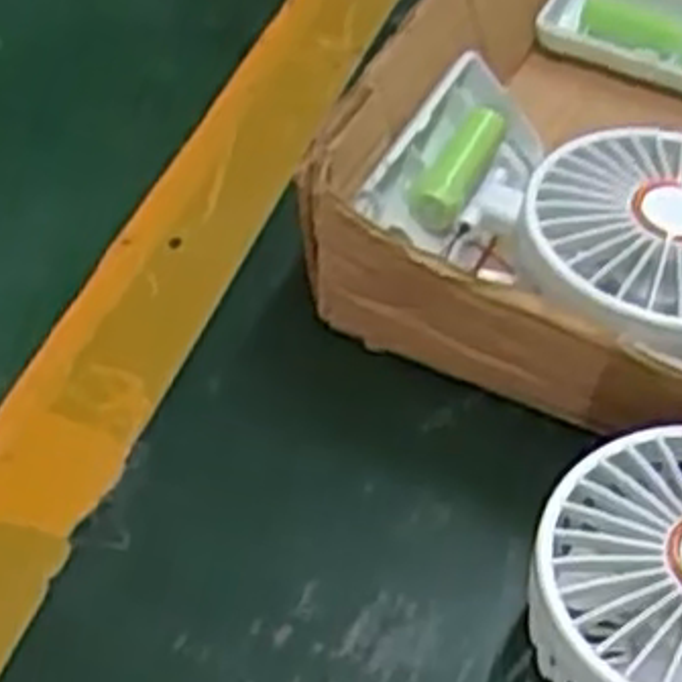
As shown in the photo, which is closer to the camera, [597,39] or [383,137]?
[383,137]

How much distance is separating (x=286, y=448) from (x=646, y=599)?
0.128 meters

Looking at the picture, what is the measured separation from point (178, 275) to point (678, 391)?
16.8 centimetres

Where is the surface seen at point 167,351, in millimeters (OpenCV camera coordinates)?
(-51, 3, 415)

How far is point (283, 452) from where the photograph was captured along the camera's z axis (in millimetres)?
398

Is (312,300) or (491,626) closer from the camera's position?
(491,626)

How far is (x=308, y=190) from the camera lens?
1.303 ft

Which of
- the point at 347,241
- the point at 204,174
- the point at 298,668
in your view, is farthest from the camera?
the point at 204,174

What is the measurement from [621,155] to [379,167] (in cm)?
7.4

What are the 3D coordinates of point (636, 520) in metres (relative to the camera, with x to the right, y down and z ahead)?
(0.072, 0.043, 0.326)

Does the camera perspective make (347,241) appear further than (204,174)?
No

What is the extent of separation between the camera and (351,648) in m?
0.349

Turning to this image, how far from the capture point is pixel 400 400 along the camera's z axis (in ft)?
1.368

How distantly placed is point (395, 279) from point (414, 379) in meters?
0.041

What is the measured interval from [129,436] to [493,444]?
106 mm

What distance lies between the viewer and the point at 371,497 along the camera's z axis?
0.383 metres

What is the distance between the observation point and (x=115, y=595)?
0.364m

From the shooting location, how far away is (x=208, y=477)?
391 mm

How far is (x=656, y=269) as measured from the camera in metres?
0.389

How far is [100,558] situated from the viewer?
0.372m

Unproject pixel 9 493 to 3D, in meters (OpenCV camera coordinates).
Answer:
(-0.091, 0.042, 0.379)

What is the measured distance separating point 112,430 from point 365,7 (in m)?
0.221

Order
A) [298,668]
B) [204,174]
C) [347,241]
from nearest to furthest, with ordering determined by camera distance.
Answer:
[298,668] → [347,241] → [204,174]
